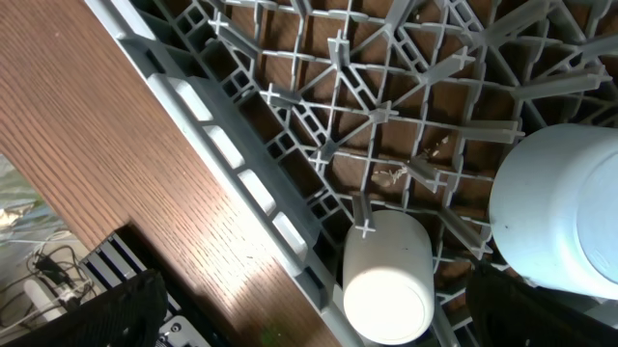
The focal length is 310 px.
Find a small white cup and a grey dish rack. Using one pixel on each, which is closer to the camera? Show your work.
Small white cup: pixel (387, 258), depth ≈ 20.7 cm
Grey dish rack: pixel (187, 28), depth ≈ 27.7 cm
Comparison: 20.7 < 27.7
Closer: small white cup
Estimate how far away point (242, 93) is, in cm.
28.1
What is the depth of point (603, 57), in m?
0.242
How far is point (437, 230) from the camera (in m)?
0.278
